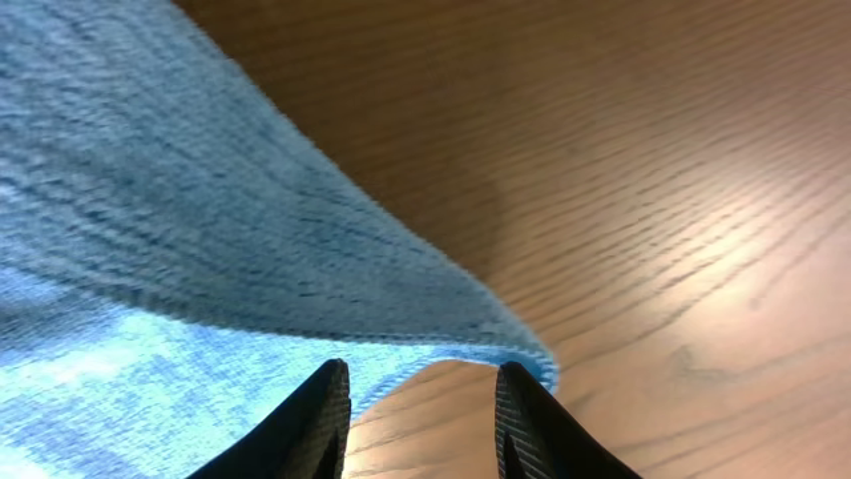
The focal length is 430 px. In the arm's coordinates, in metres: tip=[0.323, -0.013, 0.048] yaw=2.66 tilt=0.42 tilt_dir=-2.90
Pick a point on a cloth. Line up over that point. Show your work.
Cloth: pixel (157, 363)
Spot straight below the gripper: (366, 310)
Error right in the image ≈ -0.066 m
Error up in the image ≈ -0.008 m
Image right, in the arm's axes = (cos(yaw), sin(yaw)) = (cos(2.66), sin(2.66)) = (-0.886, 0.463)
Image up, in the arm's axes = (-sin(yaw), cos(yaw)) = (-0.463, -0.886)
Move = error right × image right + error up × image up = -0.066 × (-0.886, 0.463) + (-0.008) × (-0.463, -0.886) = (0.062, -0.023) m
New position = tip + move = (0.323, -0.013) + (0.062, -0.023) = (0.385, -0.036) m
Length of the move = √(0.062² + (-0.023)²) = 0.066 m
Lined up before moving (within 0.02 m)? 0.066 ≥ 0.02, so no
